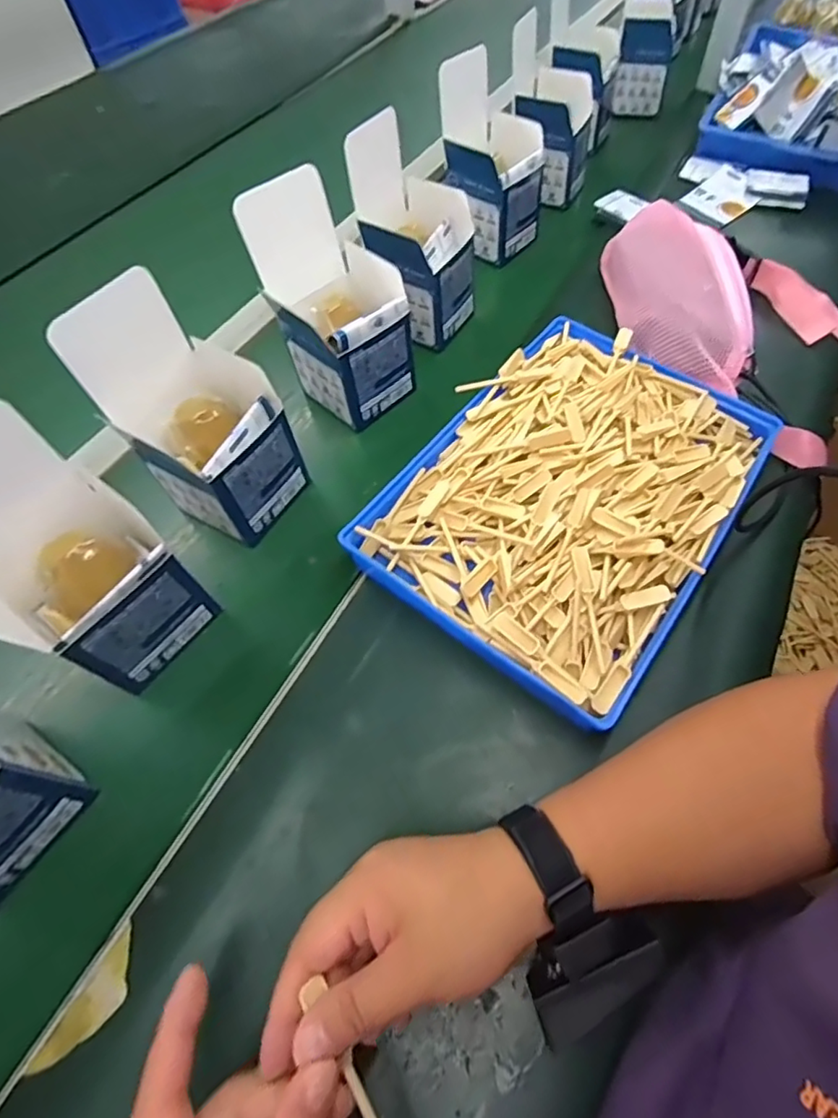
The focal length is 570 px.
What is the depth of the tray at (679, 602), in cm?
46.9
